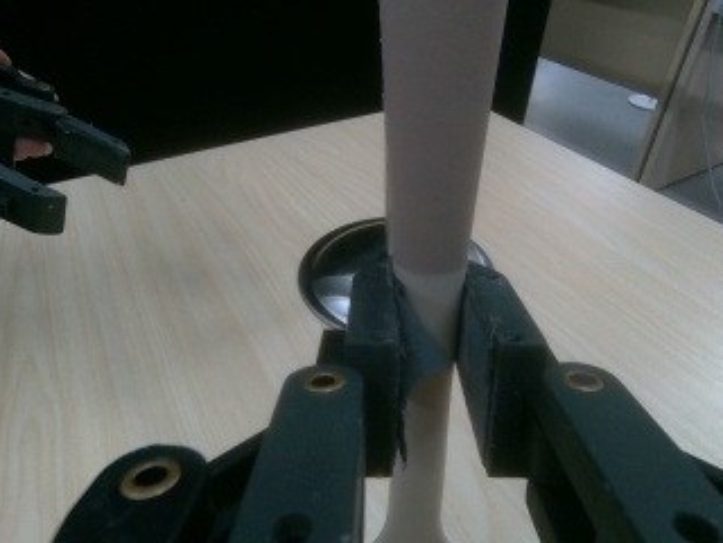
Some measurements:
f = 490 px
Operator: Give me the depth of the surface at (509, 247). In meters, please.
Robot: 0.387 meters.
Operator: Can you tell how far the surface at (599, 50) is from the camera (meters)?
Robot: 1.446 meters.
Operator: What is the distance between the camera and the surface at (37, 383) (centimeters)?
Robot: 29.8 centimeters.
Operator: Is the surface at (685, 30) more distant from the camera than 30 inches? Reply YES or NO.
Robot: YES.
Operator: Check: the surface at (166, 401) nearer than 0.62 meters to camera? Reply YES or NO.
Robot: YES.
